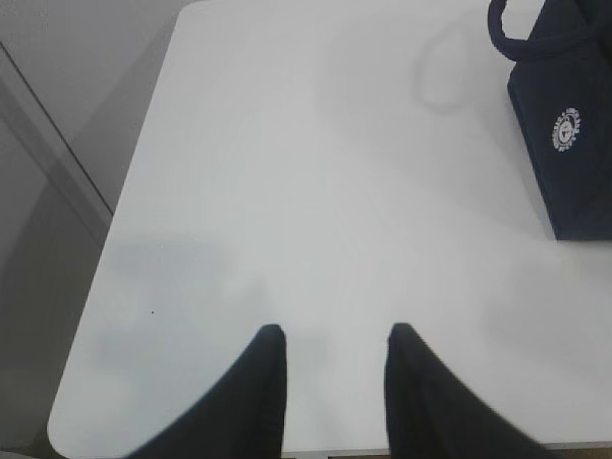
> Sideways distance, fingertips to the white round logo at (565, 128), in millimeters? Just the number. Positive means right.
164
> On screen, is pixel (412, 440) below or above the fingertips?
below
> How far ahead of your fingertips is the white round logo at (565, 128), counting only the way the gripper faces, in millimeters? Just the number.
258
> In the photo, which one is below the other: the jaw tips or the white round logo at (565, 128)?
the jaw tips
